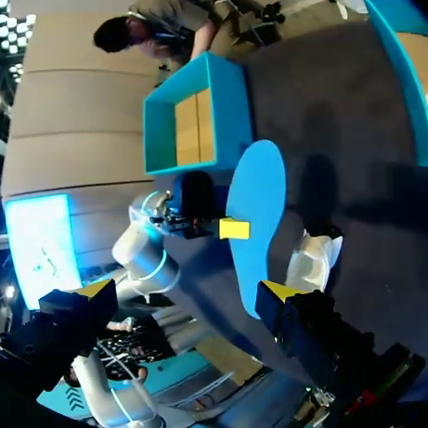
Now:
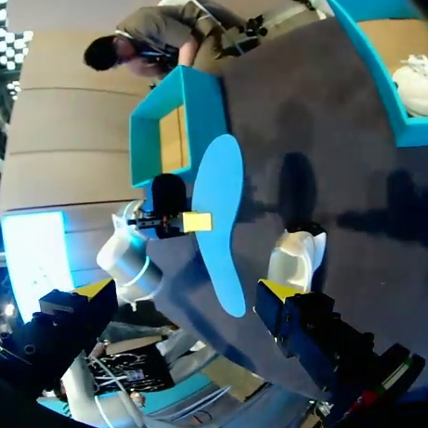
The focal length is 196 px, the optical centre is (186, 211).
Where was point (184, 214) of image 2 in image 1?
[221, 221]
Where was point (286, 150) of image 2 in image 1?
[311, 152]
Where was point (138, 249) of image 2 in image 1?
[156, 243]
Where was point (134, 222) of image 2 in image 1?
[158, 221]
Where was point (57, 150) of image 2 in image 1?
[63, 132]
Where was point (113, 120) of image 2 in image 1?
[121, 101]
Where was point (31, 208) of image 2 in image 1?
[36, 191]
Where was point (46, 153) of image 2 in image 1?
[52, 135]
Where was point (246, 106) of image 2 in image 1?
[271, 100]
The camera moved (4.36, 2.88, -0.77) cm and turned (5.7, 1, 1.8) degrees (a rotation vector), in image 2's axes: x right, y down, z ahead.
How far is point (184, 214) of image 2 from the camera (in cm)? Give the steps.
Match in image 1: (221, 221)
Lens distortion: small
Without the rotation = (221, 221) rotated by (-5.7, -1, -1.8) degrees = (218, 240)
Shift in x = 218 - 184 = 34 px
Pixels from centre = 218 - 186 = 32 px
Depth = (focal length × move right - pixels from centre × move ahead) / shift = (196 × 4.36 - 32 × (-0.77)) / 34 = (854.56 - (-24.64)) / 34 = 879.2 / 34 = 25.9 cm
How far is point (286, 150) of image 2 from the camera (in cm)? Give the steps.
Match in image 1: (311, 152)
Lens distortion: too large to triangulate
Estimated depth ≈ 37.1 cm
